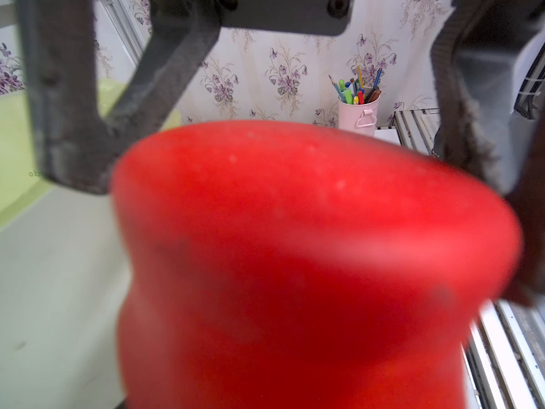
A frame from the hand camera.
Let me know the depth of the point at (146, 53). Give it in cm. The point at (146, 53) sits about 8.9 centimetres away.
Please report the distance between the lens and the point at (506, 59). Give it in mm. Maybe 70 millimetres.
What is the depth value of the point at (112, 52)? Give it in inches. Approximately 25.0 inches.
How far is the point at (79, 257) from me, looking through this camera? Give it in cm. 10.2 centimetres.
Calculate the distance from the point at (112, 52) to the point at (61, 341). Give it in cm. ~75.9 centimetres
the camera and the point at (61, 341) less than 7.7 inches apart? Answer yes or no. Yes.
